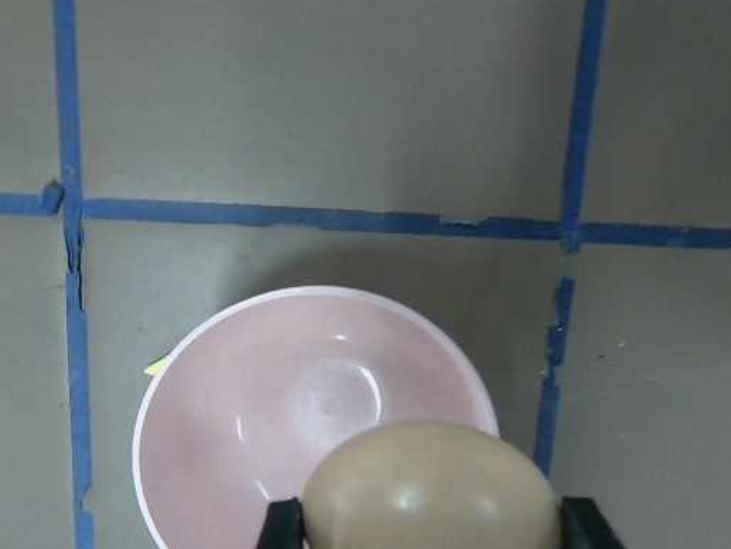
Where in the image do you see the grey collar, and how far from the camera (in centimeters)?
I don't see the grey collar anywhere in the frame.
